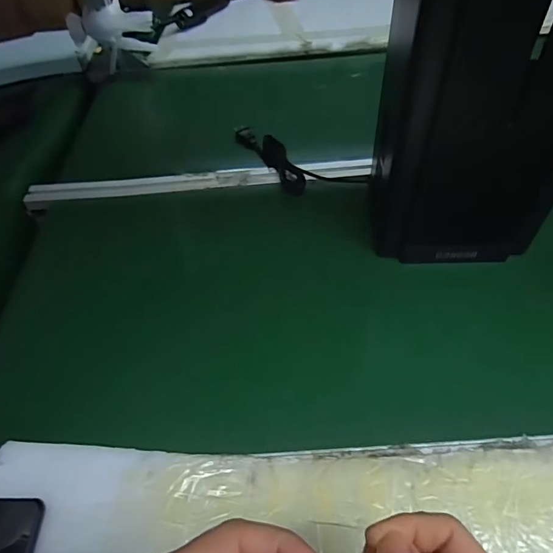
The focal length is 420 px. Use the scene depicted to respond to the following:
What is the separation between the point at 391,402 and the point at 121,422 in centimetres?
46.1

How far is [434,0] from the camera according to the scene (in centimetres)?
32.5

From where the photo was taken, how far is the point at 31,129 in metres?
0.805

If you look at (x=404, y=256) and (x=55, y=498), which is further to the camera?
(x=404, y=256)

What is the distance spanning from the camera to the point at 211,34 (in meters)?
1.036

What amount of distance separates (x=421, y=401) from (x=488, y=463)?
1.275 feet

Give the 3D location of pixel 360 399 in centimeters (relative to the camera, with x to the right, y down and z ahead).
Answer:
(15.1, 22.1, 76.0)

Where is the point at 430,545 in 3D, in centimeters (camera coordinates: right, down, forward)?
(7.5, 13.1, 20.7)

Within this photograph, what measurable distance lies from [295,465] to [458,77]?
37.3cm

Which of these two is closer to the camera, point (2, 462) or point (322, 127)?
point (2, 462)

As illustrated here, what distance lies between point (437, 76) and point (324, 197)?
301 mm

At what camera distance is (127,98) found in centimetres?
89.4

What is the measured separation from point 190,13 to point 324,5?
0.347 meters

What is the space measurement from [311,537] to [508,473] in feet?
0.586

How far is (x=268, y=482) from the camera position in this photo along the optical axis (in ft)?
1.238

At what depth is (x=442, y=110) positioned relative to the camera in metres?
0.389

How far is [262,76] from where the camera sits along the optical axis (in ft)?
2.896

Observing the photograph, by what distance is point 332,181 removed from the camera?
641 millimetres

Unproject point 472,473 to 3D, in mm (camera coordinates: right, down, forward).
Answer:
(171, 172, 371)

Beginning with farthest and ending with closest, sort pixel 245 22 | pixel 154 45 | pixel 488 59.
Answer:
pixel 245 22 → pixel 154 45 → pixel 488 59

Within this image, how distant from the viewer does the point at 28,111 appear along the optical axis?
2.838 ft

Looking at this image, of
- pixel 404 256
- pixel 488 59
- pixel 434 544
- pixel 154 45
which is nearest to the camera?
pixel 434 544

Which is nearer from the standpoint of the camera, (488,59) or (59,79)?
(488,59)
